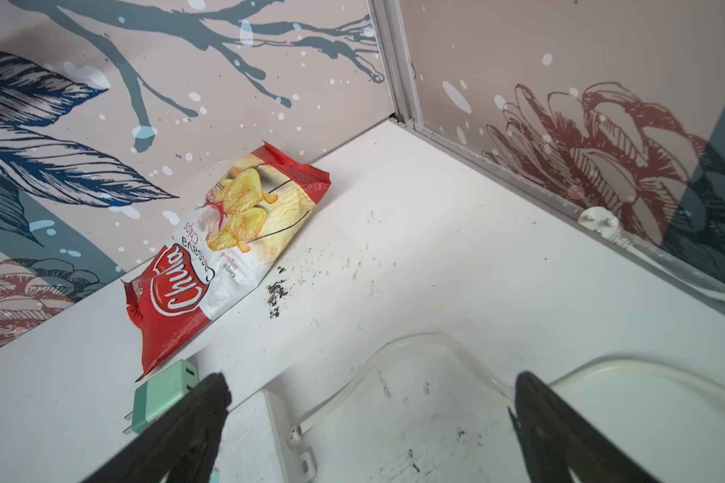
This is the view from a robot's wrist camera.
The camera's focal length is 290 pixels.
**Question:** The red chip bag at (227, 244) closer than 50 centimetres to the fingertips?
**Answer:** yes

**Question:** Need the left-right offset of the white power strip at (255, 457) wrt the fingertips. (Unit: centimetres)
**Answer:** left by 7.6 centimetres

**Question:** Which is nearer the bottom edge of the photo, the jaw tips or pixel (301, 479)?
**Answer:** pixel (301, 479)

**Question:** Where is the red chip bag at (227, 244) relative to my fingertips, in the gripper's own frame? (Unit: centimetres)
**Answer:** left by 16.4 centimetres, then down by 8.8 centimetres, then forward by 23.1 centimetres

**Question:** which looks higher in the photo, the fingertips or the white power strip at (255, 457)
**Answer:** the fingertips

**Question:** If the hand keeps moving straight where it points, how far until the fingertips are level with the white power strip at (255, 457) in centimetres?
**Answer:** 4.6 centimetres

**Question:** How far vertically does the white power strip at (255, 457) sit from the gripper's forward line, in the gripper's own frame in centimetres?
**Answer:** down by 13.3 centimetres

